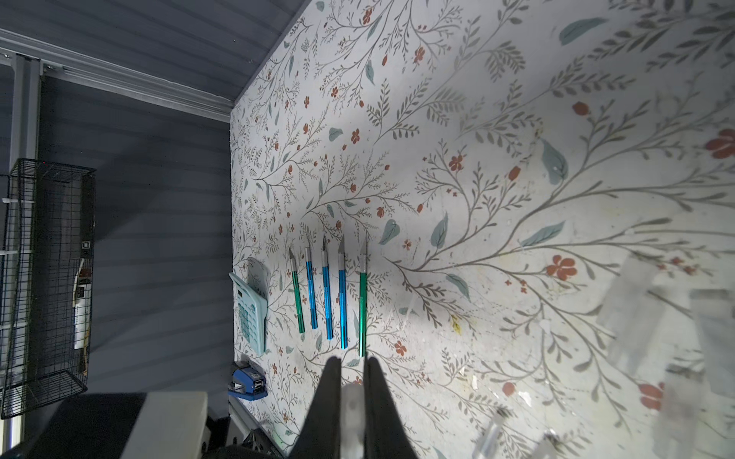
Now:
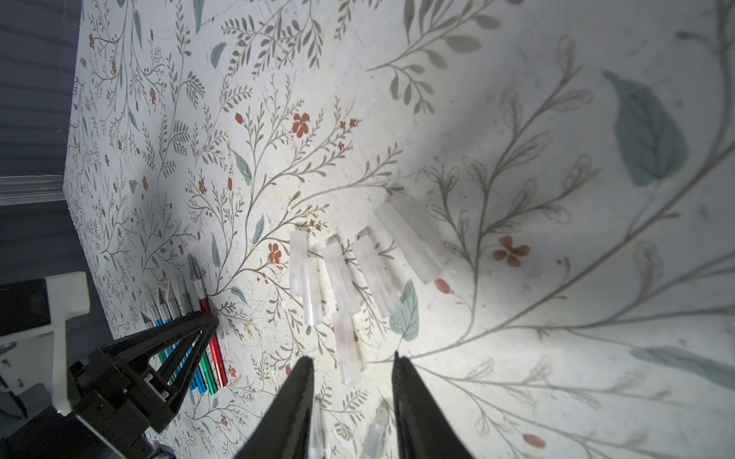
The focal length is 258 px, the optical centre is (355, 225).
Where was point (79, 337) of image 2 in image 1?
[209, 241]
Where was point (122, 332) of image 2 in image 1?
[247, 252]
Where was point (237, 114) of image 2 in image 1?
[579, 103]
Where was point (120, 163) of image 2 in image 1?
[326, 109]
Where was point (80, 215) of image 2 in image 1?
[243, 140]
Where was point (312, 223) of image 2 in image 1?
[677, 262]
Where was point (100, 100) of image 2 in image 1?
[326, 45]
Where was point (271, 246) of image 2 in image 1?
[560, 259]
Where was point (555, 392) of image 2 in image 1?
out of view
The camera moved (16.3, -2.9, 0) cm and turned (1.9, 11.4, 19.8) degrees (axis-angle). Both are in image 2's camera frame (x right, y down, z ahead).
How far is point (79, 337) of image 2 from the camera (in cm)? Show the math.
Match in image 1: (209, 241)
Lens distortion: small
Without the rotation = (209, 241) rotated by (-1.9, -11.4, -19.8) degrees = (150, 318)
Shift in x = 150 − 79 = 71 px
Pixels from centre = 150 − 355 = -205 px
Depth = (focal length × move right − pixels from centre × move ahead) / shift = (258 × 16.3 − (-205) × 0) / 71 = (4205.4 − 0) / 71 = 4205.4 / 71 = 59.2 cm
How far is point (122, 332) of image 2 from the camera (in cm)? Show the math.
Match in image 1: (247, 252)
Lens distortion: small
Without the rotation = (247, 252) rotated by (-1.9, -11.4, -19.8) degrees = (200, 313)
Shift in x = 200 − 122 = 78 px
Pixels from centre = 200 − 355 = -155 px
Depth = (focal length × move right − pixels from centre × move ahead) / shift = (258 × 16.3 − (-155) × 0) / 78 = (4205.4 − 0) / 78 = 4205.4 / 78 = 53.9 cm
